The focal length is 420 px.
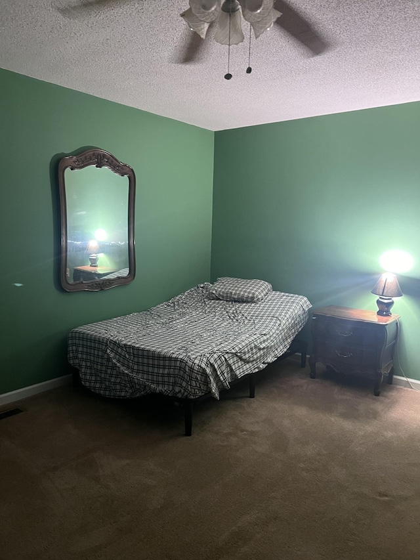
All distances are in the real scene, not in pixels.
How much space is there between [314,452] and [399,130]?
8.92 ft

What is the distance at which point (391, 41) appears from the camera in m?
2.36

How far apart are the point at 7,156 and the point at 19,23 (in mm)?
1018

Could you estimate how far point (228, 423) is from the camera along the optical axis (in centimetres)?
288

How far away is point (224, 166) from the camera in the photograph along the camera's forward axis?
4812mm

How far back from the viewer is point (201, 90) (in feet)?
10.9

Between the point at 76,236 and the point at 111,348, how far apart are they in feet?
3.30

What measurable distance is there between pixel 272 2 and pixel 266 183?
2.69 metres

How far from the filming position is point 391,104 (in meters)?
3.62

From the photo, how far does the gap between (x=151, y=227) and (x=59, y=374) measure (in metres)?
1.62

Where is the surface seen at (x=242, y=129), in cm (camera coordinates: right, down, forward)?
(35, -164, 462)

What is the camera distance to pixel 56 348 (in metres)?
3.47

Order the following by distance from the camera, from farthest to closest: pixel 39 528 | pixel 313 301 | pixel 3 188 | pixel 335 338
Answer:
pixel 313 301 → pixel 335 338 → pixel 3 188 → pixel 39 528

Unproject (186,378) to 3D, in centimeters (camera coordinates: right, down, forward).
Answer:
(-15, 62, 269)

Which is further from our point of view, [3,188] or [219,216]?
[219,216]

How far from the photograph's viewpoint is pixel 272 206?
4.49m

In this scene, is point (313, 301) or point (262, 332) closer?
point (262, 332)

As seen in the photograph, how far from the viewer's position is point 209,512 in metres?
2.00

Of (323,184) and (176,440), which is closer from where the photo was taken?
(176,440)

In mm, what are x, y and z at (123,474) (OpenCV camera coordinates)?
(-464, 1044, 2283)

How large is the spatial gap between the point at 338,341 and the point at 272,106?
2.13 meters

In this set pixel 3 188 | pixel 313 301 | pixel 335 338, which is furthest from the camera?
pixel 313 301

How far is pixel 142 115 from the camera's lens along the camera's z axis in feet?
13.0
